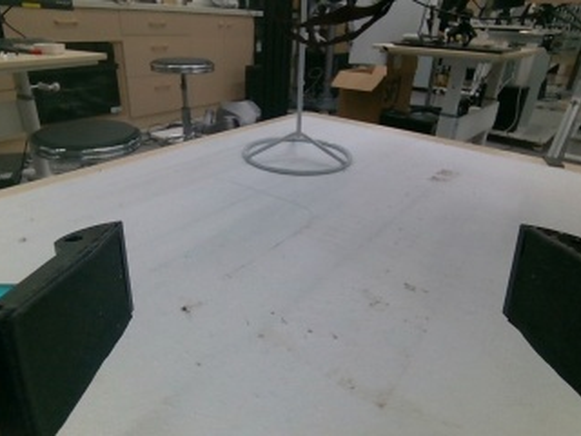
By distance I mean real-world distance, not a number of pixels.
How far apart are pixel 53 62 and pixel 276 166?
4.133 ft

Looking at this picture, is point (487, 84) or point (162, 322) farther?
point (487, 84)

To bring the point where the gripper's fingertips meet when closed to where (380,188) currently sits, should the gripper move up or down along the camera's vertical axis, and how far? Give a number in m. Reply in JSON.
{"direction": "up", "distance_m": 0.039}

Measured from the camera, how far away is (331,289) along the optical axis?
0.851 ft

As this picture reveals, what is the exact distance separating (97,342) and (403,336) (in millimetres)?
187

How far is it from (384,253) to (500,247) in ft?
0.327

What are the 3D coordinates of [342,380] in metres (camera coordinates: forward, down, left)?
(0.194, 0.080, -0.025)

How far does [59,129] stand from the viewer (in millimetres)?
1211

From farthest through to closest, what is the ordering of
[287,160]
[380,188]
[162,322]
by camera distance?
[287,160]
[380,188]
[162,322]

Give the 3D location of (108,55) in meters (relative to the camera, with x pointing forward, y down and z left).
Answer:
(2.441, -1.028, 1.154)

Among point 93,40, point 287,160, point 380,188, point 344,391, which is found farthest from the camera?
point 93,40

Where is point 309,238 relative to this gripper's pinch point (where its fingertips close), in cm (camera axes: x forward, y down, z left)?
(20.2, 0.9, -0.9)

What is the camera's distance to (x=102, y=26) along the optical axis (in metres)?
2.367

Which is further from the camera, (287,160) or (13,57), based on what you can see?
(13,57)

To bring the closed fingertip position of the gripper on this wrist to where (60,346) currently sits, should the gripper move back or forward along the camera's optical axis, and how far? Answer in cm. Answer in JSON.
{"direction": "back", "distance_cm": 5.3}

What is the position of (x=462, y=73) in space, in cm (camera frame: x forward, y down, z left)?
(186.7, -67.8, -80.4)

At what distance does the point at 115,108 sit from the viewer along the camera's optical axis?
8.635ft

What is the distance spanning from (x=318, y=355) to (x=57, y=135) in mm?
1237

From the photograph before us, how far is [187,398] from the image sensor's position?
179 mm

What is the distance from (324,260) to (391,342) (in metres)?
0.086

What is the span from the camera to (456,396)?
19.0 centimetres

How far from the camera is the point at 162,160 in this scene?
460mm

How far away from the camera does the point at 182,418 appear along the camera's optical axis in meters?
0.170

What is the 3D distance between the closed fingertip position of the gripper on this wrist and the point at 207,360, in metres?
0.118

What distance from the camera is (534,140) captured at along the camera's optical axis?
9.212 ft

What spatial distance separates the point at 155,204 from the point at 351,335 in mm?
220

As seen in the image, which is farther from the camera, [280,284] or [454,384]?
[280,284]
